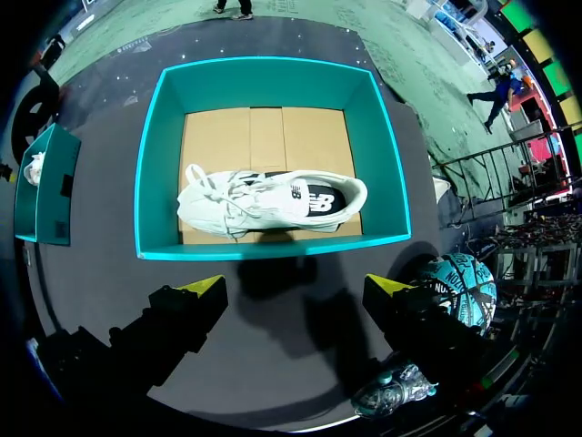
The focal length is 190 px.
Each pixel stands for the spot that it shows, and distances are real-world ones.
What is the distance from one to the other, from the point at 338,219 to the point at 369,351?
0.37 meters

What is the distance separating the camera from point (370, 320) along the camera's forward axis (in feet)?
1.18

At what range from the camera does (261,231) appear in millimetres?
336

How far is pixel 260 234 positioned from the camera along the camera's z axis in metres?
0.34

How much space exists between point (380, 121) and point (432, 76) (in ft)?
9.60

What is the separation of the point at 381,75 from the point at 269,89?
1.90 m

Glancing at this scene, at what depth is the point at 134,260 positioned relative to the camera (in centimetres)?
28.2

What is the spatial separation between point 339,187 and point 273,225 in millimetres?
117

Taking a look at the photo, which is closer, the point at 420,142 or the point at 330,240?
the point at 330,240

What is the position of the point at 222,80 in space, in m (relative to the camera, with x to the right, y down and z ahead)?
(-0.128, -0.227, 0.266)

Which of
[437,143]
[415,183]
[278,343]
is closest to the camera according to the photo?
[278,343]

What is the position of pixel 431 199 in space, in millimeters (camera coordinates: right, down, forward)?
(373, -28, 433)

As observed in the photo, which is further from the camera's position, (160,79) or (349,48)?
(349,48)

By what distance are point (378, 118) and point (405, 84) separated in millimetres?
2024

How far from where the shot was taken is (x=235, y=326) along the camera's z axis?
1.010 ft

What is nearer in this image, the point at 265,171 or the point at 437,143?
the point at 265,171

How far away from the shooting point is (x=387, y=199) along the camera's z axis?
0.938 ft

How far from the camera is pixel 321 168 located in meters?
0.37

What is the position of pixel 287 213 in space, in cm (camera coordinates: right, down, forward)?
(-0.9, 0.4, 24.0)

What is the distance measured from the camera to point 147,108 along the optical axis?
0.32 meters

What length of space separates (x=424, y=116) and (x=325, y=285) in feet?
6.56

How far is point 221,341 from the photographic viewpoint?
0.974ft

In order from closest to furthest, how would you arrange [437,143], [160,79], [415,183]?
[160,79] < [415,183] < [437,143]
